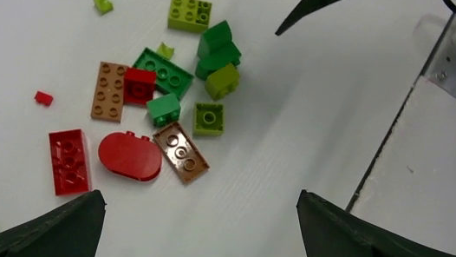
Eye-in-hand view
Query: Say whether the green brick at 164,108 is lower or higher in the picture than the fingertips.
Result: higher
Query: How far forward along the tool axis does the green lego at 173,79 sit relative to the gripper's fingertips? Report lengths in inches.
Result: 9.1 in
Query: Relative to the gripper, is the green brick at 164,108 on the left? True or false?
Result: true
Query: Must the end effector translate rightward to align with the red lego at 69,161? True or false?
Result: false
